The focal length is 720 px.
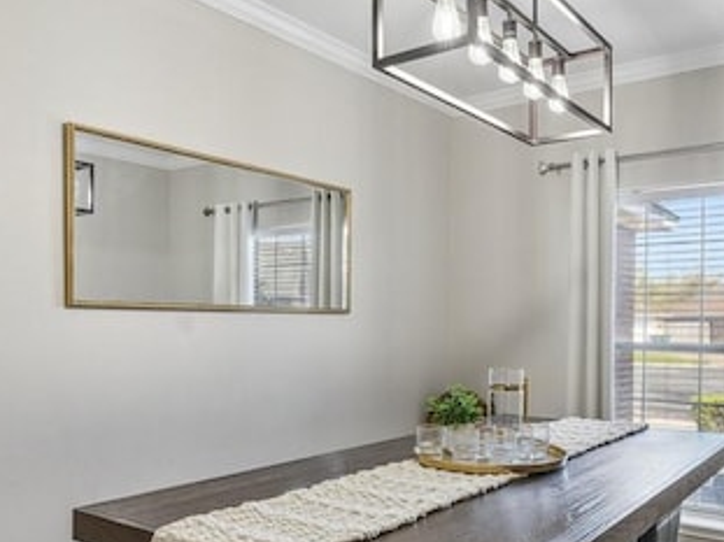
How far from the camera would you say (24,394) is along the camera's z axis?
242 centimetres

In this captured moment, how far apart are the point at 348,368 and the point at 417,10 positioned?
170 cm

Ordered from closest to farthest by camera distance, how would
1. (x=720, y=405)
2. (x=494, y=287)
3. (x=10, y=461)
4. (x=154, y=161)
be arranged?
(x=10, y=461)
(x=154, y=161)
(x=720, y=405)
(x=494, y=287)

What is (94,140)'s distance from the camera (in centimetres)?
268

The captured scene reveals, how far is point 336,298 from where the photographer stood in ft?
11.8

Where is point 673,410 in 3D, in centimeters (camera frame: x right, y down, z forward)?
(161, 72, 357)

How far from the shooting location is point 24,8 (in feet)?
8.28

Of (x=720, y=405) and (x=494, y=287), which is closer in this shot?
(x=720, y=405)

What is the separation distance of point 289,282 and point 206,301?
479mm

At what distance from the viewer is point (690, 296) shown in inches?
141

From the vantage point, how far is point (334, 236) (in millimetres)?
3620

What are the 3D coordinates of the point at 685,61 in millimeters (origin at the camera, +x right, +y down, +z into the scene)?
(1625, -1038, 3619)

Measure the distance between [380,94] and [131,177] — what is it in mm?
1646

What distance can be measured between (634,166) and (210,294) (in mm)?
2260

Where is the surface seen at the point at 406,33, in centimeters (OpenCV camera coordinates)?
(22, -109, 349)

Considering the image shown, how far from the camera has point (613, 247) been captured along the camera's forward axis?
3686 millimetres

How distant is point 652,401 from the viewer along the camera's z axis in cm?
364

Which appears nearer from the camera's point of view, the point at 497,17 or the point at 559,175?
the point at 497,17

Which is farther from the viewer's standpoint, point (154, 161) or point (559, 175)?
point (559, 175)

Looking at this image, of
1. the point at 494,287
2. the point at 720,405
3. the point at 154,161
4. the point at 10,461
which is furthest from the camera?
the point at 494,287

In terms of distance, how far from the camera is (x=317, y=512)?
1.57 metres

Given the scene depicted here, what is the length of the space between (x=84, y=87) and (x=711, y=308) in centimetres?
294

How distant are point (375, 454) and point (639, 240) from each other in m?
2.24
